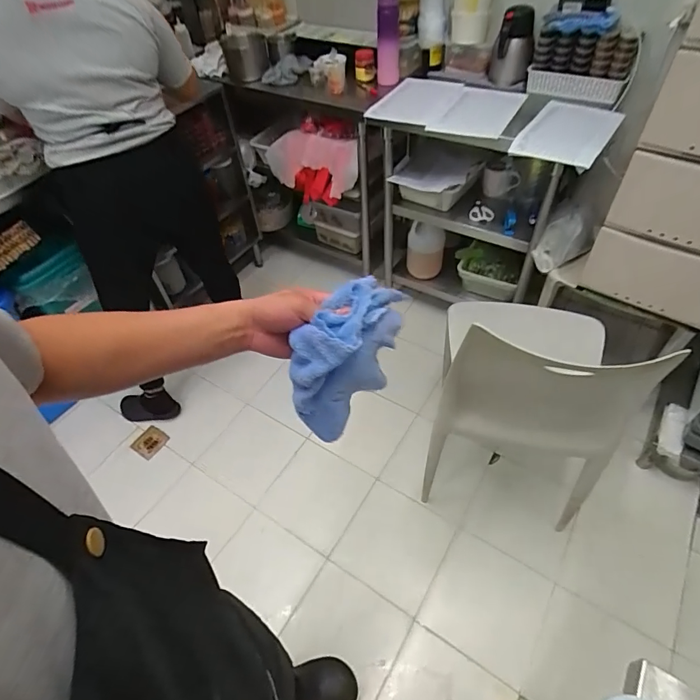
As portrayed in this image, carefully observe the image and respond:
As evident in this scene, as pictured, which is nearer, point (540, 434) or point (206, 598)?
point (206, 598)

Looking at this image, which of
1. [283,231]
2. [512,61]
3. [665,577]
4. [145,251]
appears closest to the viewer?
[665,577]

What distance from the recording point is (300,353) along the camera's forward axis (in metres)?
0.45

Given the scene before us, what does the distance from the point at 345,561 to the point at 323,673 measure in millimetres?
288

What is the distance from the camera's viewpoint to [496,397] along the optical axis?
1062 millimetres

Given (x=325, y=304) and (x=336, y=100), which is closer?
(x=325, y=304)

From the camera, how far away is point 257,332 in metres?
0.47

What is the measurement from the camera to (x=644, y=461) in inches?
55.50

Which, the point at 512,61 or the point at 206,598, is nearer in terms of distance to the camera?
the point at 206,598

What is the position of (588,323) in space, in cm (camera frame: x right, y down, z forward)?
(66.9, -7.3, 121.7)

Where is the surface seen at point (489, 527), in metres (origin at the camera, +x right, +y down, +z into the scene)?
(0.445, 0.567, 1.387)

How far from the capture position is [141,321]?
1.470ft

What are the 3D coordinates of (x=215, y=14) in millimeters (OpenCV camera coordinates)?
(-522, -1307, 1688)

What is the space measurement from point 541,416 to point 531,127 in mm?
789

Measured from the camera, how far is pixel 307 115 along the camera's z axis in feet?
5.10

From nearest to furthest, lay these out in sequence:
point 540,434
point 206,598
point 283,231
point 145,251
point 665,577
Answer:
1. point 206,598
2. point 540,434
3. point 665,577
4. point 145,251
5. point 283,231

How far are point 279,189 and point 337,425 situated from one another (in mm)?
1713

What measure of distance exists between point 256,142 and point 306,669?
1.82m

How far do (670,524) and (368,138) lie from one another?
1542 millimetres

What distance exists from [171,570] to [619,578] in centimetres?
132.3

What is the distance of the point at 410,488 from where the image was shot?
1.42 m

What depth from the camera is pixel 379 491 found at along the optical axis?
1.44 meters

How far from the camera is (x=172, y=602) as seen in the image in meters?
0.29
